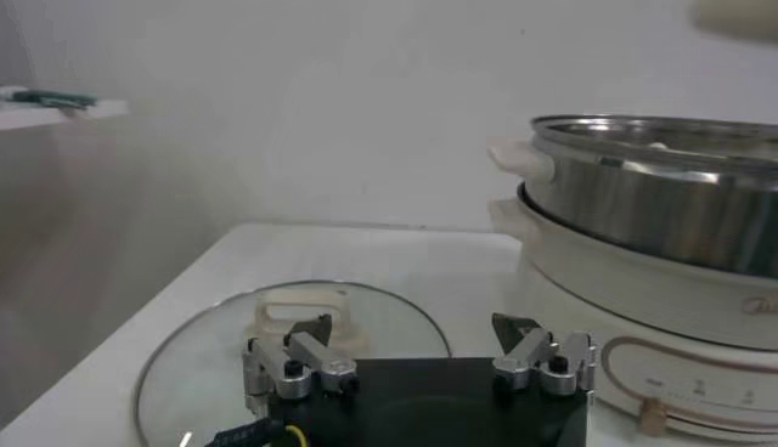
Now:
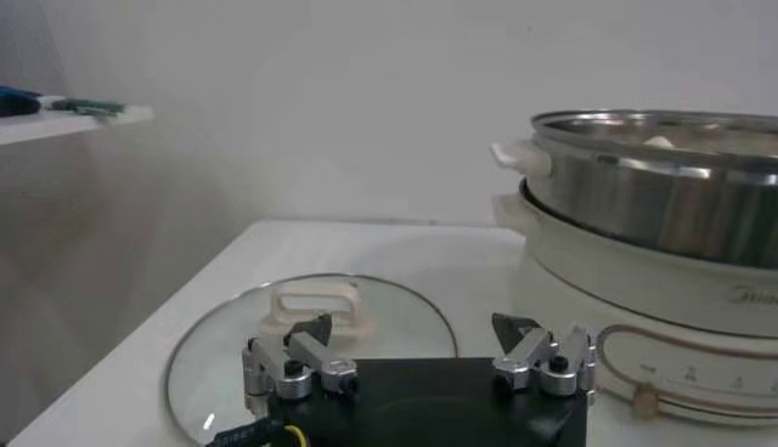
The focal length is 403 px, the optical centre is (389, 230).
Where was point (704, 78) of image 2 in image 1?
[695, 86]
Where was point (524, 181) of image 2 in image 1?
[522, 186]
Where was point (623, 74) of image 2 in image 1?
[615, 80]
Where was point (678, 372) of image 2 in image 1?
[686, 386]
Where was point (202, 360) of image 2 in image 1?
[178, 373]
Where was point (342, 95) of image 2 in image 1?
[330, 95]
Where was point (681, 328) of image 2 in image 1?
[689, 340]
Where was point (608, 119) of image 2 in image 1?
[606, 125]
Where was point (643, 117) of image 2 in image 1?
[642, 123]
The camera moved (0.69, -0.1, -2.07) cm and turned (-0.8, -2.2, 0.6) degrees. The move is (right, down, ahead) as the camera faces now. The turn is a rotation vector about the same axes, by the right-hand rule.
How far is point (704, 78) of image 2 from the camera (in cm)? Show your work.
Same point in image 1: (695, 86)
Lens distortion: small
Without the rotation = (695, 86) rotated by (0.8, 2.2, -0.6) degrees = (720, 72)
Shift in x = 720 - 704 = 16 px
Pixels from centre = 720 - 389 = 331 px
Depth = (focal length · move right - pixels from centre · move ahead) / shift = (403 · 0.69 - 331 · (-2.07)) / 16 = (278.07 - (-685.17)) / 16 = 963.24 / 16 = 60.2 cm
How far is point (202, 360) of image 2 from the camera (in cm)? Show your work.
Same point in image 1: (178, 373)
Lens distortion: small
Without the rotation = (178, 373) rotated by (0.8, 2.2, -0.6) degrees = (200, 366)
Shift in y = 366 - 360 = 6 px, too small to triangulate
Depth by eye ≈ 39.1 cm
